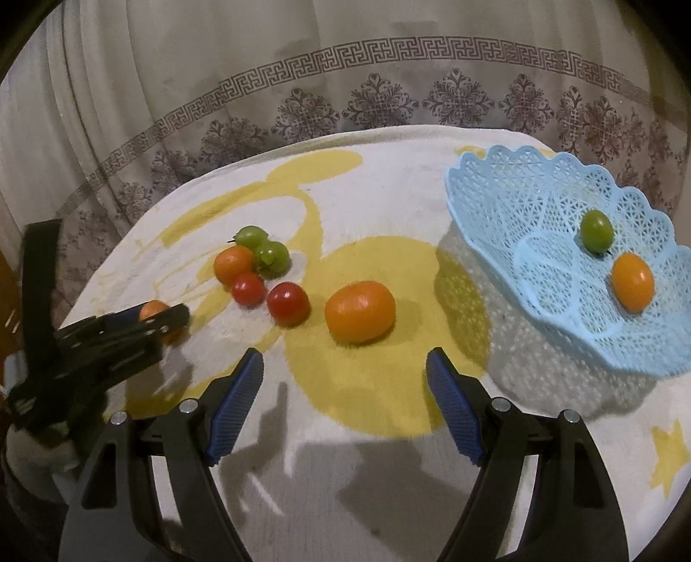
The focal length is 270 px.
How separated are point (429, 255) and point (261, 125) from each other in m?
0.460

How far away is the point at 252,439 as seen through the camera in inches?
5.09

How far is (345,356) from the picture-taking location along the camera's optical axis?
15.5 centimetres

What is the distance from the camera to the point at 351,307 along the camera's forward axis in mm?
147

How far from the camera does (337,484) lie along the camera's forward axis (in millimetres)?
105

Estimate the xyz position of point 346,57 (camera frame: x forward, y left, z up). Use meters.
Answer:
(0.347, -0.007, 0.402)

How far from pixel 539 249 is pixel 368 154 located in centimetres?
28.2

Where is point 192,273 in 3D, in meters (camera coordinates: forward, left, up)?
(0.255, 0.161, 0.011)

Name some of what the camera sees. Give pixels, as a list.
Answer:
- orange fruit (633, 282)
- green tomato (596, 230)
- light blue lace basket (540, 208)

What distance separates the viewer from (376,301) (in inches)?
5.74

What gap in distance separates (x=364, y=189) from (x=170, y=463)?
0.289 m

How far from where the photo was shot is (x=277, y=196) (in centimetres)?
31.9

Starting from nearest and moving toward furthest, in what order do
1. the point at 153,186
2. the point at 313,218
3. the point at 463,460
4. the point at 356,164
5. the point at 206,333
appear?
the point at 463,460 < the point at 206,333 < the point at 313,218 < the point at 356,164 < the point at 153,186

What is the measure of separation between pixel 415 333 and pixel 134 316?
0.776ft

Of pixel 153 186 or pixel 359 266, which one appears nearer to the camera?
pixel 359 266

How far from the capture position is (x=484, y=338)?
0.136 m

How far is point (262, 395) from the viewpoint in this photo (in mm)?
149

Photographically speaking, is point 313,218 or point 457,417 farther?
point 313,218
